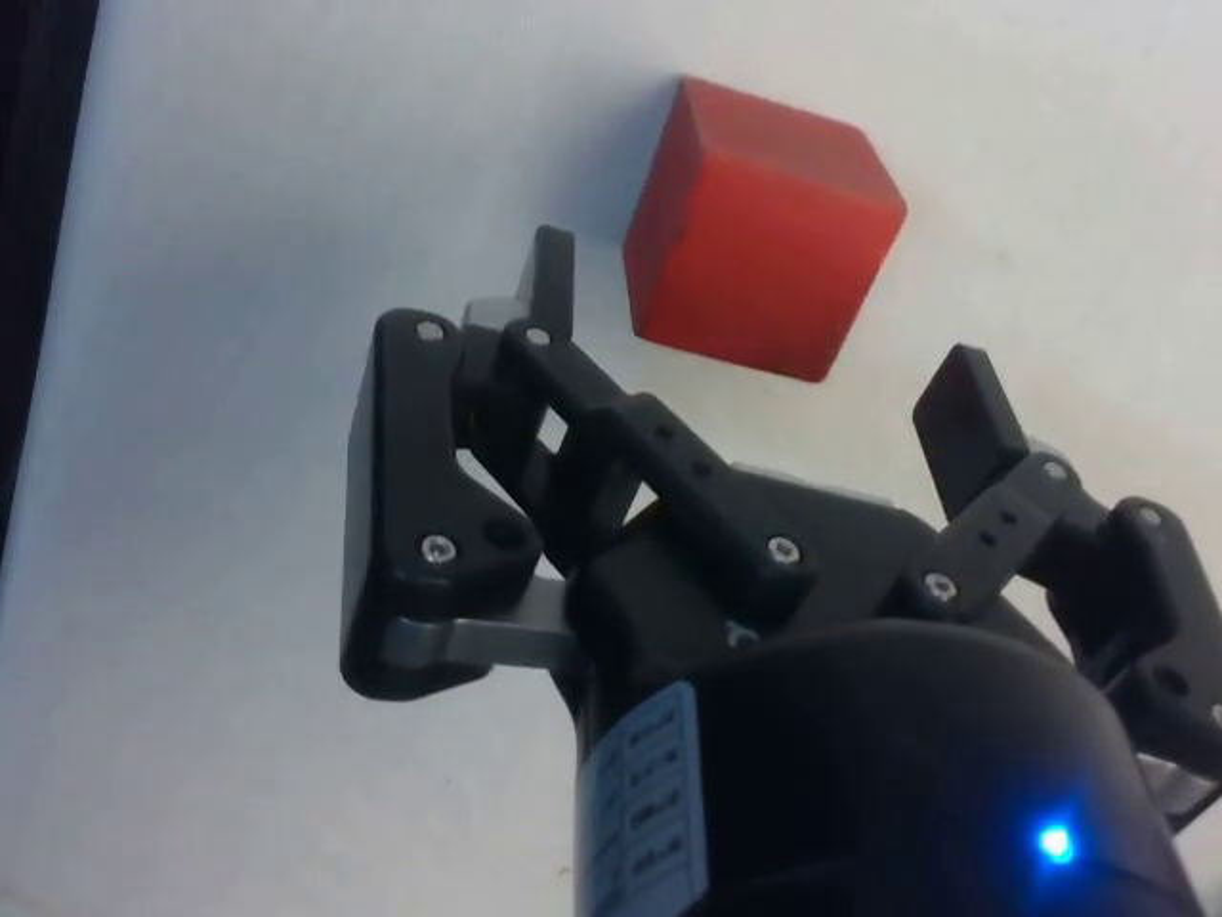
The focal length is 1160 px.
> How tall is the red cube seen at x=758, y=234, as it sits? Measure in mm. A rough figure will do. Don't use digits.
Fifty-five millimetres
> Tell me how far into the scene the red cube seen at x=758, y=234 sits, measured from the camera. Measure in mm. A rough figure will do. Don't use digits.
Two hundred fifty-six millimetres
